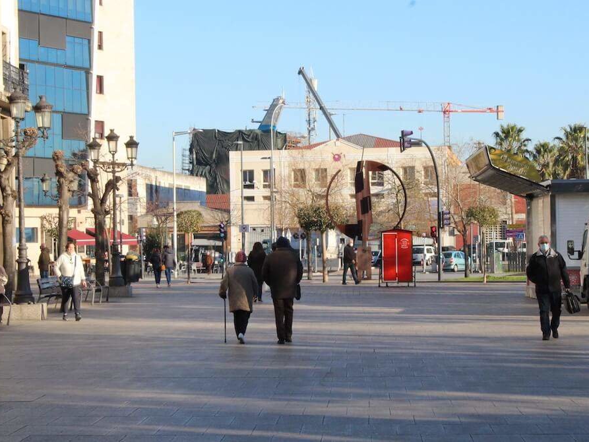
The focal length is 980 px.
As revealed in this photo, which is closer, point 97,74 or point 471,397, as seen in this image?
point 471,397

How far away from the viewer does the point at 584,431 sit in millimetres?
8006

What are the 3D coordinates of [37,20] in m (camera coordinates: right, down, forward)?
(-15.60, -12.18, 59.75)

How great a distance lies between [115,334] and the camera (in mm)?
18388

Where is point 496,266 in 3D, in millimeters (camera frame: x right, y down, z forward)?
(11170, 2493, 53806)

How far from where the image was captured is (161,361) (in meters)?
13.6

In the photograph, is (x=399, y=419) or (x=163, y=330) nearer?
(x=399, y=419)

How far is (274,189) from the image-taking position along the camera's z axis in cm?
7205

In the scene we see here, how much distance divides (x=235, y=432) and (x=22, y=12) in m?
55.1

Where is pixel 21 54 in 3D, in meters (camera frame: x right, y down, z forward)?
(-16.41, -10.01, 59.24)

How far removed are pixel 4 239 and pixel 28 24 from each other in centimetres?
3579

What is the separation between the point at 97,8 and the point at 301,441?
63.4 metres

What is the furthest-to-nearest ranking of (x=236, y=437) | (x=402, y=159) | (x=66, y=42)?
(x=402, y=159), (x=66, y=42), (x=236, y=437)

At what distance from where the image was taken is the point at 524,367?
1226cm

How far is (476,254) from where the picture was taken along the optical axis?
61831 millimetres

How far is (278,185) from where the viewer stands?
228ft

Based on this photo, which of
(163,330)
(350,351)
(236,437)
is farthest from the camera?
(163,330)

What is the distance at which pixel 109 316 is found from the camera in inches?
927

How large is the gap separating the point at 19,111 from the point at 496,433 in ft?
54.3

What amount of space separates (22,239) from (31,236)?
40615 millimetres

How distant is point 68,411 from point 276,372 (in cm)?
337

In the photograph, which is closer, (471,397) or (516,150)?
(471,397)

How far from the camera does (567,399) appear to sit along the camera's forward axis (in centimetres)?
967
